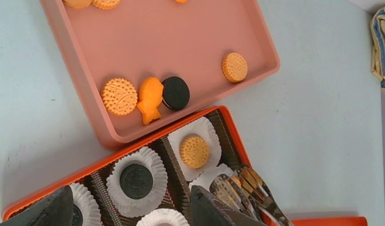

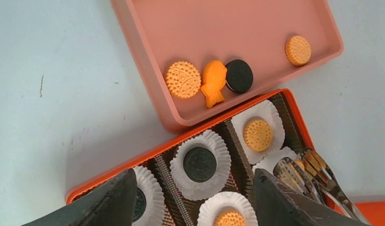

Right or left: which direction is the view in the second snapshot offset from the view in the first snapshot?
left
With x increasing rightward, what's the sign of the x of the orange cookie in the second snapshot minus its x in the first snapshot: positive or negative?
positive
